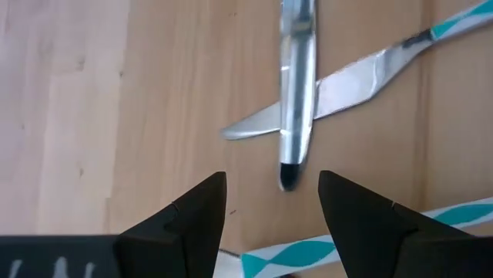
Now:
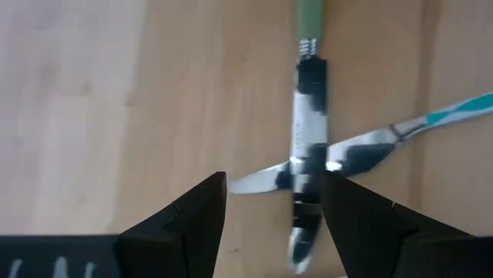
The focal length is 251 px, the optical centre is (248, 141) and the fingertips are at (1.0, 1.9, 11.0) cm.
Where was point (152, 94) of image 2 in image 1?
[143, 61]
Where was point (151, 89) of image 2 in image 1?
[142, 55]
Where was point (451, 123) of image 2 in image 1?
[463, 31]
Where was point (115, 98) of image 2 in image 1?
[108, 70]
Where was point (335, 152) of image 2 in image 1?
[327, 85]
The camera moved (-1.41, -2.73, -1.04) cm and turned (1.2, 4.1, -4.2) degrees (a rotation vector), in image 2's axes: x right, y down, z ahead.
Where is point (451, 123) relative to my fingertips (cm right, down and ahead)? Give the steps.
Match in image 1: (463, 31)
Lens distortion: small
With the camera's turn undone = (463, 31) rotated by (-1.2, -4.1, 4.2) degrees = (439, 57)
Shift in y = 57 - 123 = -66 px
Pixels from centre = 57 - 141 = -84 px
Depth = (focal length * move down - pixels from centre * move ahead) / shift = (251 * (-2.73) - (-84) * (-1.04)) / (-66) = (-685.23 - 87.36) / (-66) = -772.59 / (-66) = 11.7 cm
Right of the camera ≈ 9.6 cm
Down from the camera ≈ -0.9 cm
Offset = (right, down, depth) - fingertips = (9.6, -0.9, 11.7) - (1.0, 1.9, 11.0) = (8.6, -2.8, 0.7) cm
Between the fingers? no
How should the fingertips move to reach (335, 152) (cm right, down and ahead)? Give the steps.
Match in image 1: (327, 85)
Lens distortion: small
With the camera's turn undone = (327, 85) rotated by (-1.2, -4.1, 4.2) degrees = (311, 97)
Shift in y = 97 - 152 = -55 px
Pixels from centre = 97 - 141 = -44 px
Depth = (focal length * move down - pixels from centre * move ahead) / shift = (251 * (-2.73) - (-44) * (-1.04)) / (-55) = (-685.23 - 45.76) / (-55) = -730.99 / (-55) = 13.3 cm
Right of the camera = (x - centre x) * depth / focal length = (335 - 248) * 13.3 / 251 = 4.6 cm
Down from the camera = (y - centre y) * depth / focal length = (152 - 141) * 13.3 / 251 = 0.6 cm
Offset = (right, down, depth) - fingertips = (4.6, 0.6, 13.3) - (1.0, 1.9, 11.0) = (3.6, -1.3, 2.3) cm
Between the fingers? no
